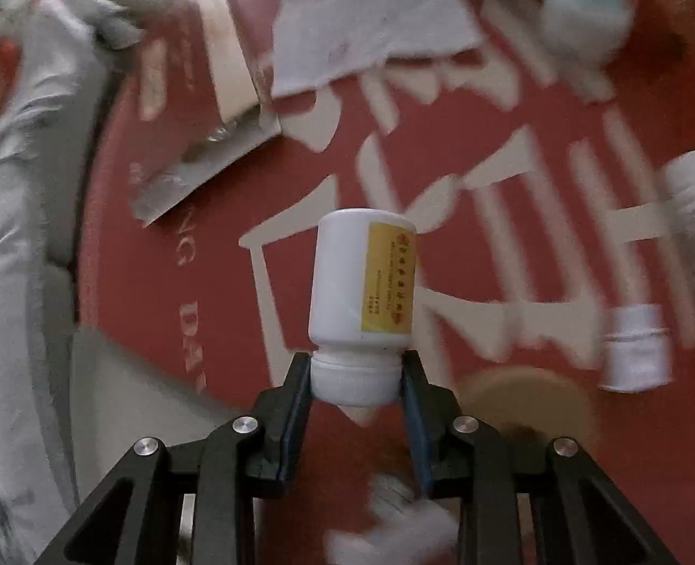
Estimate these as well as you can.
**I want to know how far pixel (332, 295) is from pixel (510, 398).
A) 9.3 cm B) 5.1 cm**
A

**For this image, is the camera closer to pixel (328, 256) or not, when compared with pixel (162, 32)?
A) No B) Yes**
B

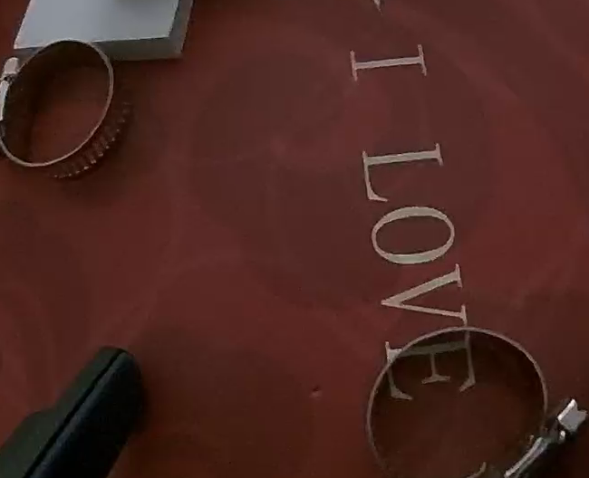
**I want to know how far pixel (402, 418) is from pixel (328, 154).
A) 44.0 cm B) 11.7 cm C) 22.7 cm D) 6.1 cm**
D

